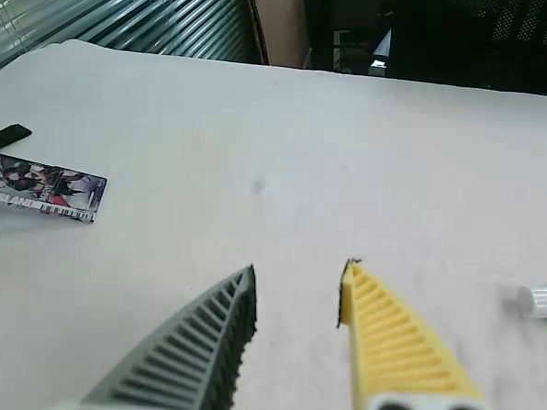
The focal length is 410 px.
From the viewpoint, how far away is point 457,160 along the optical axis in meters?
0.35

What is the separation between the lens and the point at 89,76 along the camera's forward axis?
0.48m

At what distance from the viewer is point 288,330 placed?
0.25 metres

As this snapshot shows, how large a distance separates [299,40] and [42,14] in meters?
0.84

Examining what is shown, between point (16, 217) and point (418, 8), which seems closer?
point (16, 217)

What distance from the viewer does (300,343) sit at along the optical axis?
24.8cm

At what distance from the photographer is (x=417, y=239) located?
29.8 cm

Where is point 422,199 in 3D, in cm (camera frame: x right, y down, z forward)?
(11.8, -0.4, 32.6)

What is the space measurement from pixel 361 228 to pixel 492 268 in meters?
0.09

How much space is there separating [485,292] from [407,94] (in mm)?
237

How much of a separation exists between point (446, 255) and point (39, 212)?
0.32m

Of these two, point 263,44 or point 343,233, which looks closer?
point 343,233

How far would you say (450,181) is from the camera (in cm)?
33.9

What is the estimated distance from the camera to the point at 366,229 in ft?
1.01

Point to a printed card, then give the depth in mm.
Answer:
(41, 187), 334 mm

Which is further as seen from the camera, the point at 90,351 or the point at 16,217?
the point at 16,217

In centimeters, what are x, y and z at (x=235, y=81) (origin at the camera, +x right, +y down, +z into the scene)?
(-4.3, -13.9, 46.4)

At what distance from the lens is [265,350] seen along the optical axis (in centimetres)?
24.6
